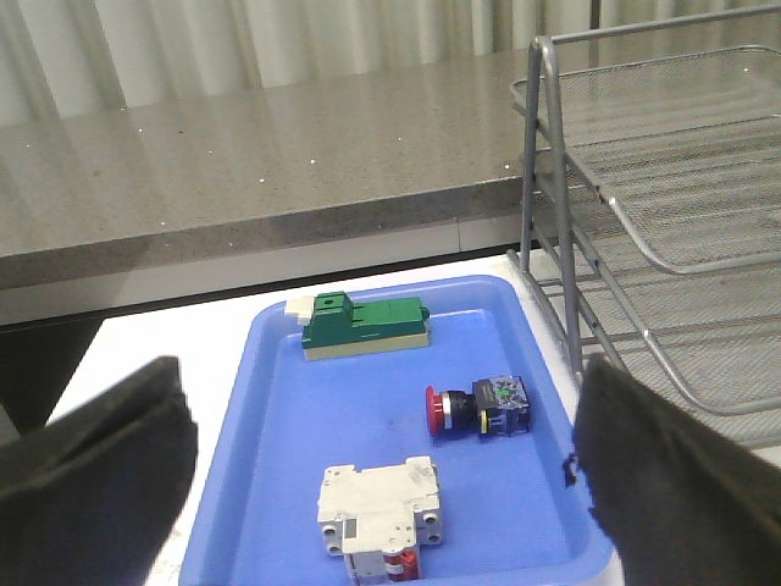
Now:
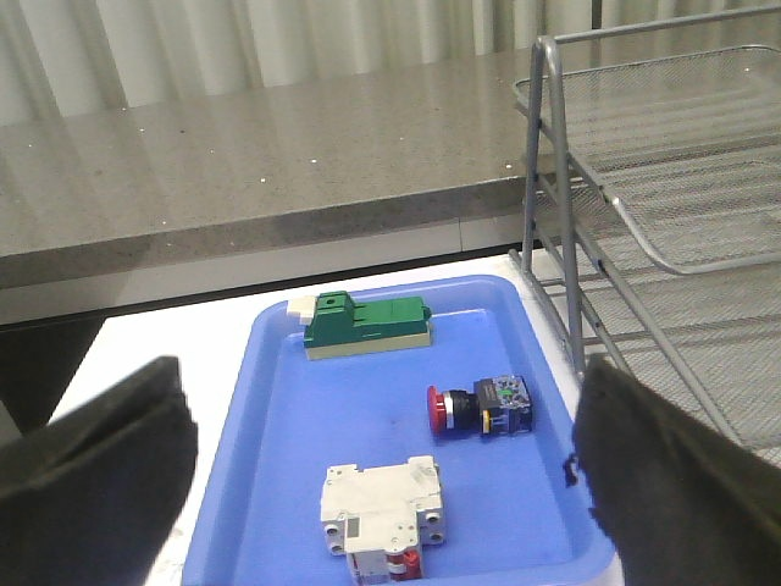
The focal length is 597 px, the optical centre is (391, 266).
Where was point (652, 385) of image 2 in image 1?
[650, 384]
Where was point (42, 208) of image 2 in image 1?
[40, 208]
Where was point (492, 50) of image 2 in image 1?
[490, 50]
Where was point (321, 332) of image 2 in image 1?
[320, 333]
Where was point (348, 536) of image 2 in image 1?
[346, 537]
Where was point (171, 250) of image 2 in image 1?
[170, 251]
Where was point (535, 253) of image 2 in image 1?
[533, 253]
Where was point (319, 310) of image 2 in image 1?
[317, 311]
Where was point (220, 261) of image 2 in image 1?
[218, 262]
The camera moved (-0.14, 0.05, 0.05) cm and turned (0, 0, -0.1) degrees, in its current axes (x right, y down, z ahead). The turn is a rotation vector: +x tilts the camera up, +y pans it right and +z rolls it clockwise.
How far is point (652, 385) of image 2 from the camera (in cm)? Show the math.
Same point in image 1: (650, 384)
Lens distortion: small
Without the rotation = (650, 384) rotated by (0, 0, 0.1) degrees = (650, 384)
Parallax in x = 650 - 652 = -2 px, too small to triangulate
Depth by eye ~ 48.1 cm
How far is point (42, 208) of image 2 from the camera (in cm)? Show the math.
Same point in image 1: (40, 208)
Lens distortion: small
Without the rotation = (40, 208) rotated by (0, 0, 0.1) degrees = (40, 207)
Parallax in x = 40 - 42 = -2 px, too small to triangulate
Depth by eye ~ 75.4 cm
